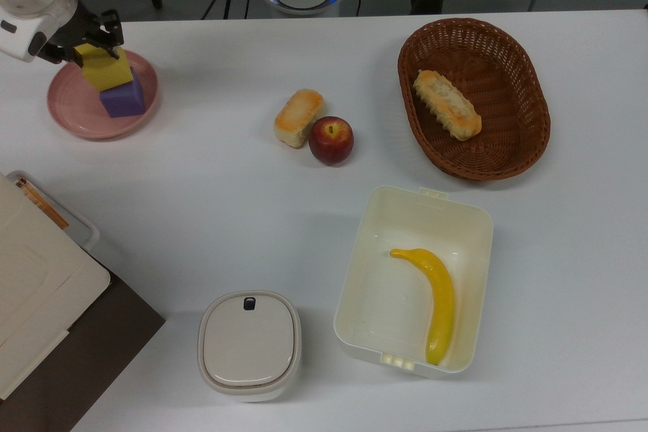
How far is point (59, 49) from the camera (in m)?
0.83
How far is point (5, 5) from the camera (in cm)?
64.3
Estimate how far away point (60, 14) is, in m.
0.69
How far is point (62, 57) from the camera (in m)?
0.84
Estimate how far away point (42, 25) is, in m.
0.67
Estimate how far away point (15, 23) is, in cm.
66.8
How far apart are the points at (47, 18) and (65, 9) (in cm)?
2.9
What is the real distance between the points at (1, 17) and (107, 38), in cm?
18.5
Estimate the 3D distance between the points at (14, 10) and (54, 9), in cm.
4.4
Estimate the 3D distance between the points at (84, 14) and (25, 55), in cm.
11.0
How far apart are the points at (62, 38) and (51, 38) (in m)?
0.01
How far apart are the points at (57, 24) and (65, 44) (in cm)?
6.5
